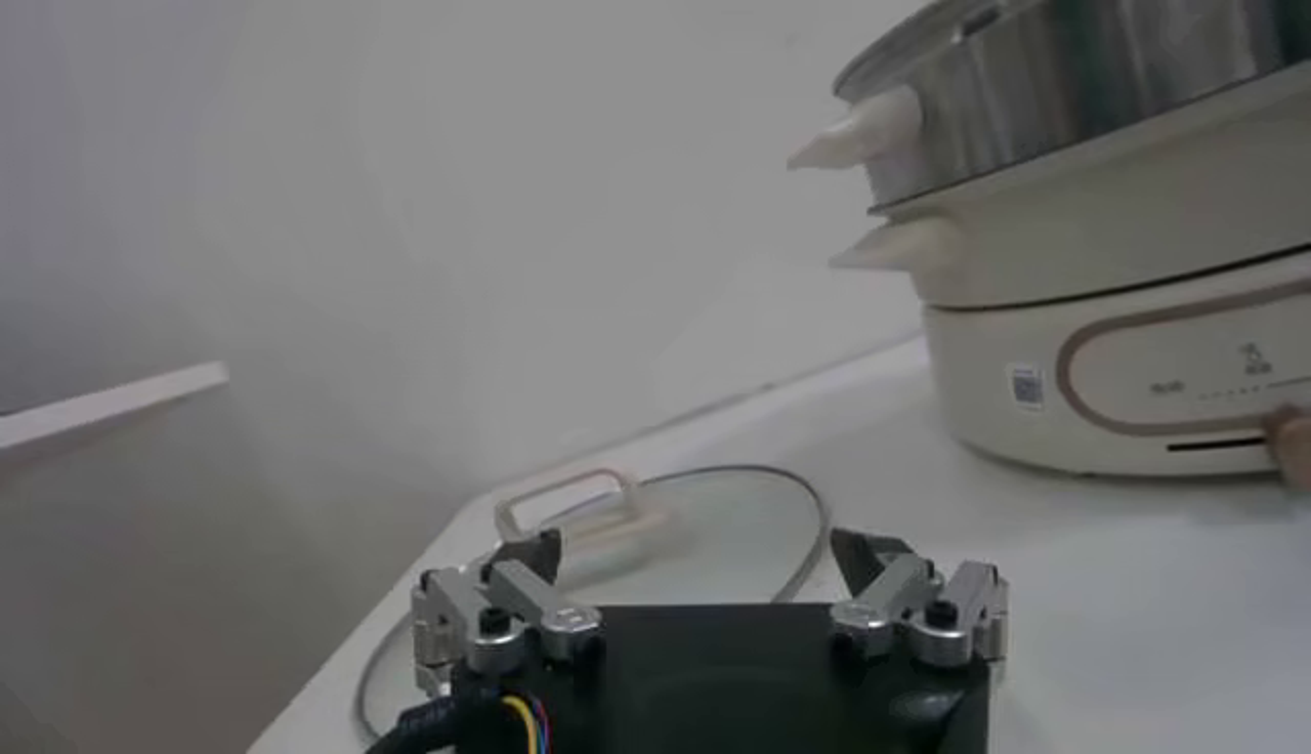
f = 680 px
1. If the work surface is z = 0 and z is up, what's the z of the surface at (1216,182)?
0.121 m
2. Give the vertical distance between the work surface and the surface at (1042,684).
0.000 m
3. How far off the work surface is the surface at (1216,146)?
0.133 m
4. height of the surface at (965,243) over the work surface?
0.122 m
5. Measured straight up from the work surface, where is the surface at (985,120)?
0.170 m
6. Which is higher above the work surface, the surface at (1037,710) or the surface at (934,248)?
the surface at (934,248)
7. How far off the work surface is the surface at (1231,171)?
0.123 m
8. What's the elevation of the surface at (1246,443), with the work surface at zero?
0.026 m
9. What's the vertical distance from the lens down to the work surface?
0.163 m
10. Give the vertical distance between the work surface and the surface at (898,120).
0.184 m
